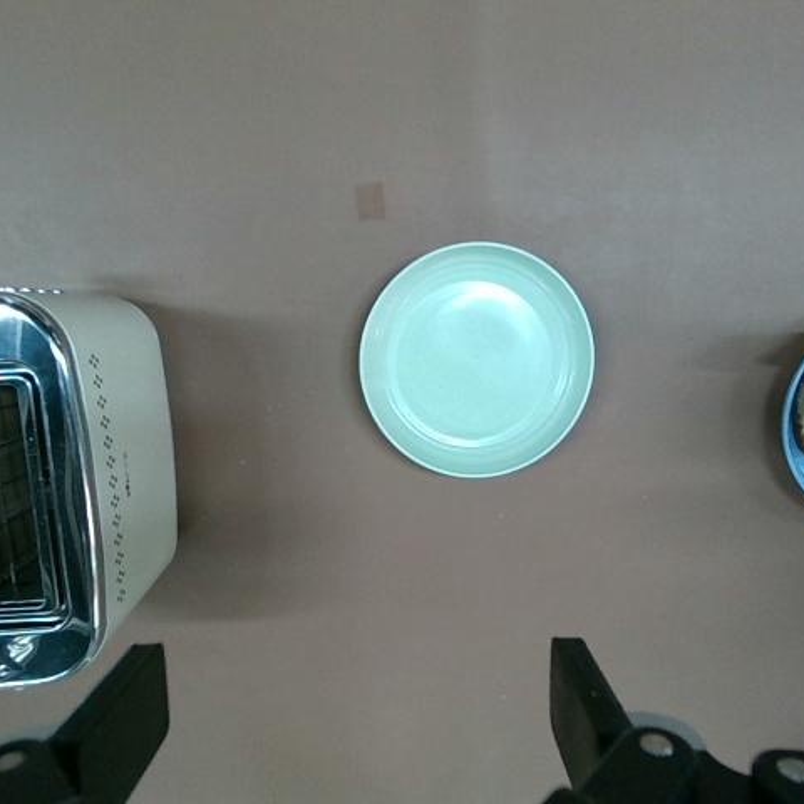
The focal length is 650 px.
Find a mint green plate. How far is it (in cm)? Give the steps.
Pixel: (478, 350)
Endpoints: (360, 360), (593, 360)
Apparent size = 593 − 360 = 233 px
Physical size ≈ 20.0 cm
Distance from the camera = focal length × physical size ÷ apparent size = 650 × 20.0 ÷ 233 = 55.8 cm
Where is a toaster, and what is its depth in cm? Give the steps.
Pixel: (36, 386)
Endpoints: (19, 288), (19, 685)
Apparent size = 685 − 288 = 397 px
Physical size ≈ 24.9 cm
Distance from the camera = focal length × physical size ÷ apparent size = 650 × 24.9 ÷ 397 = 40.8 cm
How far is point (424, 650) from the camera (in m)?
0.612
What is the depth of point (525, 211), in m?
0.555
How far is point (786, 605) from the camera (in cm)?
62.6
